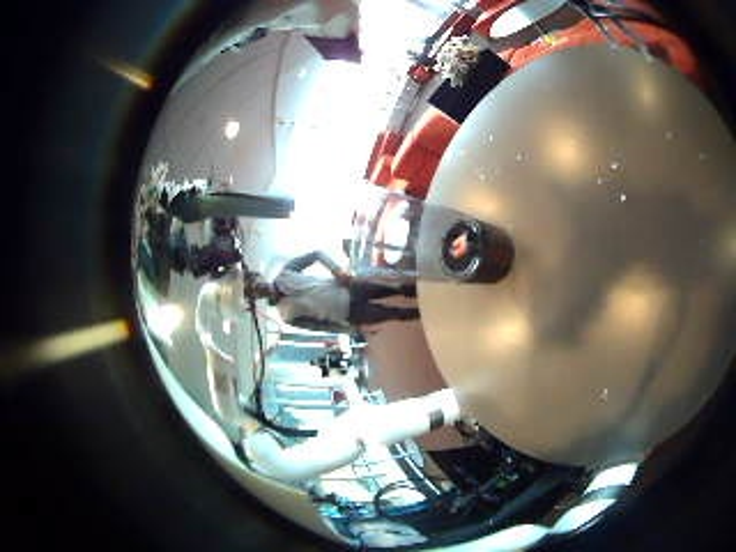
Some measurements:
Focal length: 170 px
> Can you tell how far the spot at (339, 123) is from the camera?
about 371.2 centimetres
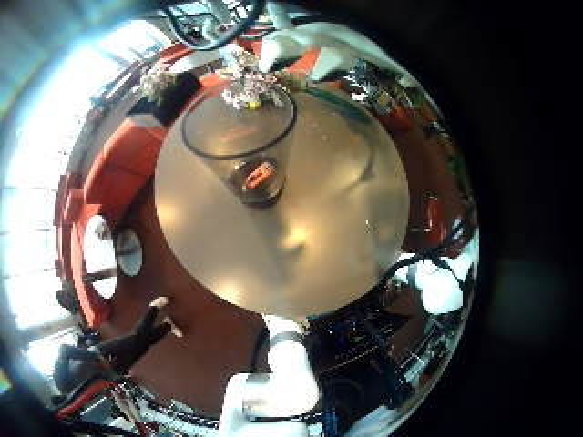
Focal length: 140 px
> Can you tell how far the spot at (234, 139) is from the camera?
about 19.6 centimetres
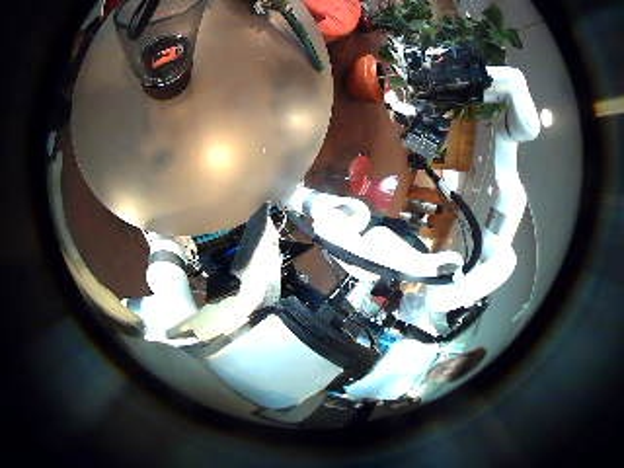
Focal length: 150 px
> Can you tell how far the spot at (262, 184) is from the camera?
about 40.8 centimetres
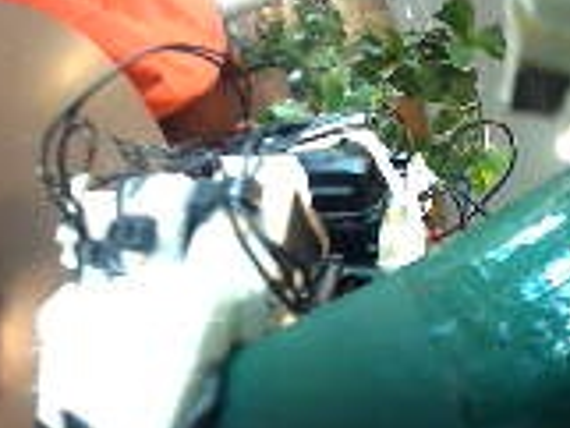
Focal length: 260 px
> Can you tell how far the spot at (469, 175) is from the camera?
about 169.9 centimetres
